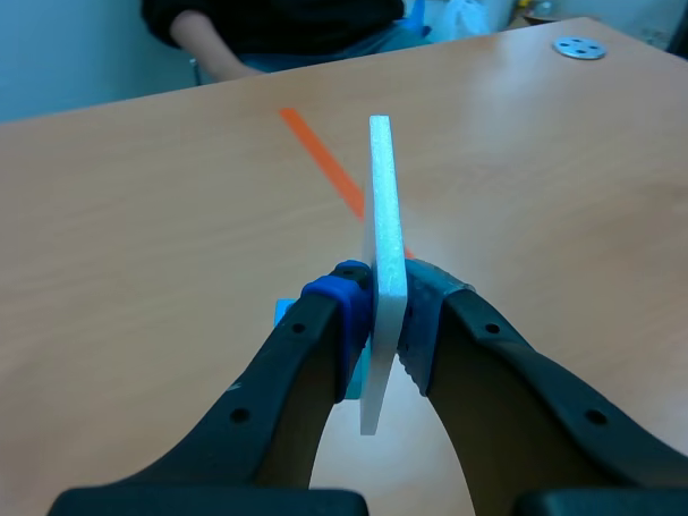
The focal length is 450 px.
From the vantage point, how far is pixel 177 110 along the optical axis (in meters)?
0.510

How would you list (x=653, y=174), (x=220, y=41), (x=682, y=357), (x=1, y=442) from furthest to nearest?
(x=220, y=41), (x=653, y=174), (x=682, y=357), (x=1, y=442)

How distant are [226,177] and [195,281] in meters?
0.130

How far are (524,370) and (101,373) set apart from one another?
292 mm

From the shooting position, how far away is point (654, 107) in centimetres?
55.6

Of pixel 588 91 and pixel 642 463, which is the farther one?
pixel 588 91

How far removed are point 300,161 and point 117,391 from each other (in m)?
0.270

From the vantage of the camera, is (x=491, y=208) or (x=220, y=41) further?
(x=220, y=41)

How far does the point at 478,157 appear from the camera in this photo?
46.6cm

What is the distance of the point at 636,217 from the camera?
1.341 ft

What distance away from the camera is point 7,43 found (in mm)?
758

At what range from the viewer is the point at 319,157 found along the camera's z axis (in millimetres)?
458

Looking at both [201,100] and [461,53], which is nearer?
[201,100]

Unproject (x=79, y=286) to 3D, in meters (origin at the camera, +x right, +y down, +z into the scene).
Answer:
(-0.200, 0.022, 0.336)

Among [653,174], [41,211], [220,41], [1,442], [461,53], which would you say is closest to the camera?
[1,442]

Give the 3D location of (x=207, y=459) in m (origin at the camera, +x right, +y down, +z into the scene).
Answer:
(-0.018, 0.026, 0.058)

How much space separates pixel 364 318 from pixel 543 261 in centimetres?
30.3

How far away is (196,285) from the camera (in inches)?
13.38

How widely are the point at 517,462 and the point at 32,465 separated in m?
0.283

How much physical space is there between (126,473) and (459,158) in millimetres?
396

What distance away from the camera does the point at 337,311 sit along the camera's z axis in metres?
0.098

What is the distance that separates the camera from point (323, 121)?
0.504 m

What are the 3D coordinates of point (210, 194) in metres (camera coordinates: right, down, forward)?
(-0.124, -0.059, 0.413)
